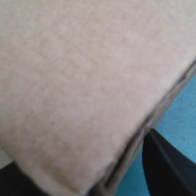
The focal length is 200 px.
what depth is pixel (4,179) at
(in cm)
7.0cm

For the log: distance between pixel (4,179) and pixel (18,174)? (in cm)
0.5cm

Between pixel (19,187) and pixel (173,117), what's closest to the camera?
pixel (19,187)

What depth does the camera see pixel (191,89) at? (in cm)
24.7cm

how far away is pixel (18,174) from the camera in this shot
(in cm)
7.4cm

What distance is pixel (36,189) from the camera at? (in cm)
7.6cm

